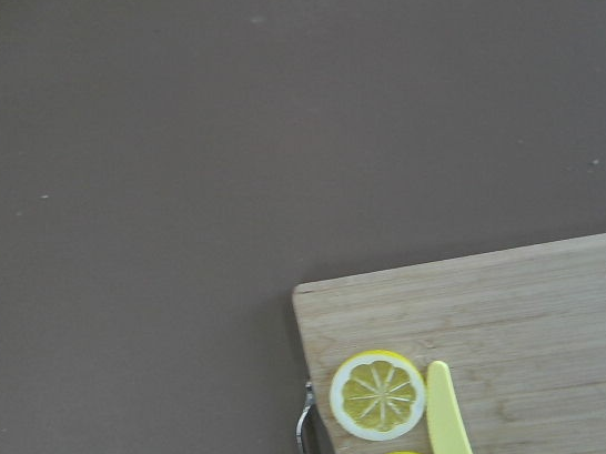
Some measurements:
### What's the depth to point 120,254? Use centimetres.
33.7 centimetres

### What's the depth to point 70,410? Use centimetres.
36.2 centimetres

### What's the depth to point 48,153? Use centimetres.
32.9 centimetres

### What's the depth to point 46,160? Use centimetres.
33.0 centimetres

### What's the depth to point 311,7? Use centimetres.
29.6 centimetres

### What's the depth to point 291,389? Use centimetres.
34.1 centimetres

